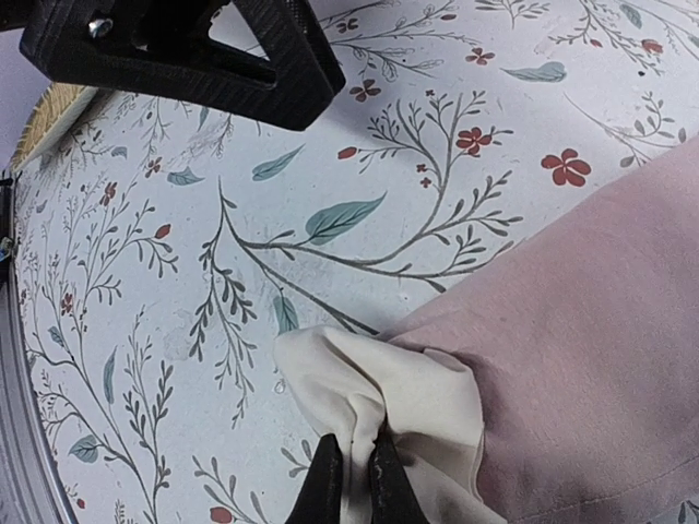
In this photo, of the spot at (107, 121) and the spot at (145, 330), the more distant one is the spot at (107, 121).
The depth of the spot at (198, 140) is 19 cm.
The spot at (511, 285) and the spot at (107, 121) sit about 33 cm from each other.
Looking through the camera, the spot at (511, 285) is about 10 cm away.
